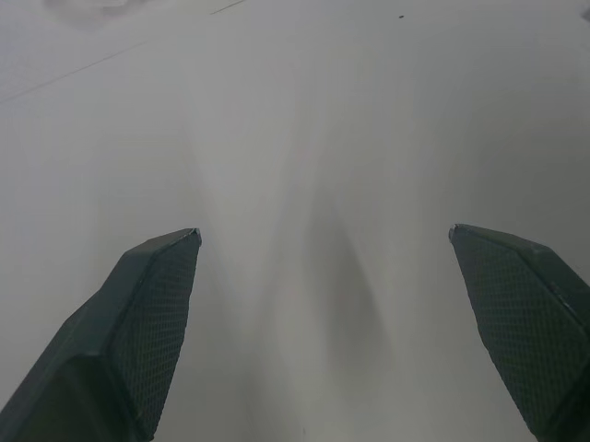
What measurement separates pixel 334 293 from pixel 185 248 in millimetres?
85

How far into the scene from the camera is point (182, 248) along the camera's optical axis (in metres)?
0.085

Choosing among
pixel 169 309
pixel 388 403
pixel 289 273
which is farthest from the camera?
pixel 289 273

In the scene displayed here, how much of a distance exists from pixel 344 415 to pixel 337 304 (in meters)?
0.043

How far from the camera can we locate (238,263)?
0.169m

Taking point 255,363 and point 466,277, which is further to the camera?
point 255,363

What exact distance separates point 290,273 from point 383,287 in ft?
0.134

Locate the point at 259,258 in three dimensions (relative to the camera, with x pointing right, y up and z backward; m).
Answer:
(-0.016, -0.016, -0.169)

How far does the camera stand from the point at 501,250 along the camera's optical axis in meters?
0.077

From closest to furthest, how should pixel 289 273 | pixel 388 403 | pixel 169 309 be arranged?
1. pixel 169 309
2. pixel 388 403
3. pixel 289 273

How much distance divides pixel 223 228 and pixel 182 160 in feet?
0.181

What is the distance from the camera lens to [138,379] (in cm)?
6.3

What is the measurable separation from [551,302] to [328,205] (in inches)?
4.73

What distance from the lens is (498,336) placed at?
0.078 metres

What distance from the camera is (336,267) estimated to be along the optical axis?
16.2 cm

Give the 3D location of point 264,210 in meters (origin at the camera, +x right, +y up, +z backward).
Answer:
(-0.015, 0.006, -0.181)

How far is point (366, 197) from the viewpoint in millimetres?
176

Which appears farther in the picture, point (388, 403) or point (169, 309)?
point (388, 403)

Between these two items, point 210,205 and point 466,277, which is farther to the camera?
point 210,205

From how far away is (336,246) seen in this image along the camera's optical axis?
0.546ft

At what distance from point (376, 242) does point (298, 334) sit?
54 mm

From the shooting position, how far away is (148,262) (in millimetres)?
69

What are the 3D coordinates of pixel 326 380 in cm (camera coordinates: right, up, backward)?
(1.3, -6.1, -13.9)
